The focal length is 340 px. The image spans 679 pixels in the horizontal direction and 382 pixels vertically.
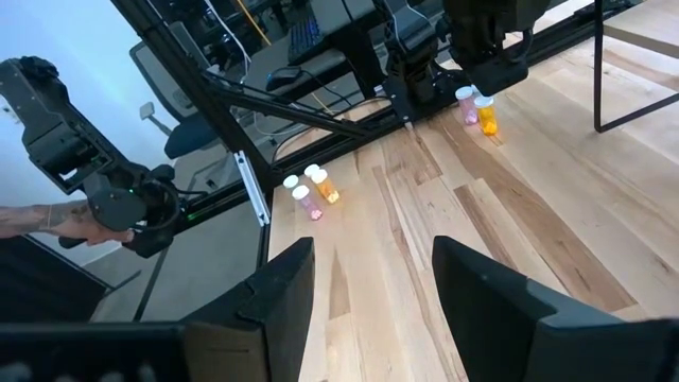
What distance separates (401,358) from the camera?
0.361m

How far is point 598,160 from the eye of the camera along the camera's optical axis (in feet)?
1.395

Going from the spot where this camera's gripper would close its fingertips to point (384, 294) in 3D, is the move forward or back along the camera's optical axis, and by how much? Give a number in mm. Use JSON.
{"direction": "forward", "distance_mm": 316}

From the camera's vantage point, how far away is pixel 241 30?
123.64 inches

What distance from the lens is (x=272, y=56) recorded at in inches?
49.98

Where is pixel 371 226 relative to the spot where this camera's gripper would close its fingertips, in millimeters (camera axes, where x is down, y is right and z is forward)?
(35, 27, 412)

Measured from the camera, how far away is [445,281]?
9.5cm

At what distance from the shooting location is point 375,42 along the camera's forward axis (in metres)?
0.966

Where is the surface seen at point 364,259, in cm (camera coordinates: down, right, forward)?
(9.5, 2.4, 48.1)

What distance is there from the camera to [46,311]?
213.6 centimetres

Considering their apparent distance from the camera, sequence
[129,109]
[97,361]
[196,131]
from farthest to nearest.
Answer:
[129,109]
[196,131]
[97,361]

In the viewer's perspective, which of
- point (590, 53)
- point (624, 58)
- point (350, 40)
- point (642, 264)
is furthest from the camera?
point (350, 40)

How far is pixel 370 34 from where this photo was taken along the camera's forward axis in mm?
950

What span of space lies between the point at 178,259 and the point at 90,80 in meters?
1.601

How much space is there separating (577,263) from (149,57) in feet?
9.542

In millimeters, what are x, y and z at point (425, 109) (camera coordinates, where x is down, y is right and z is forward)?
(-155, 150, 656)

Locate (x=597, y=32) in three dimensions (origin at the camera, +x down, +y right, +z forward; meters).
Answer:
(-0.176, 0.278, 0.378)

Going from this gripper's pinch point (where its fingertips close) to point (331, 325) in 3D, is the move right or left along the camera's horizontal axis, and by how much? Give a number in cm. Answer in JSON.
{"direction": "left", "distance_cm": 3.0}

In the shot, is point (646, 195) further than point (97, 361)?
Yes

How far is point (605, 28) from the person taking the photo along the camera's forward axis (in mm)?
368

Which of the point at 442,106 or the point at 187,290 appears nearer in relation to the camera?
the point at 442,106

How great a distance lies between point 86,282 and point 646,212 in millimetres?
3058

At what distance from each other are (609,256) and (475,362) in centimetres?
35.1

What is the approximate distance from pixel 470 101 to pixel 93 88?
3.019m

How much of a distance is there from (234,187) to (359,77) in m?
0.506

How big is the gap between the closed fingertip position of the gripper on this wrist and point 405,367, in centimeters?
29.6

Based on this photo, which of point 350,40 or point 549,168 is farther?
point 350,40
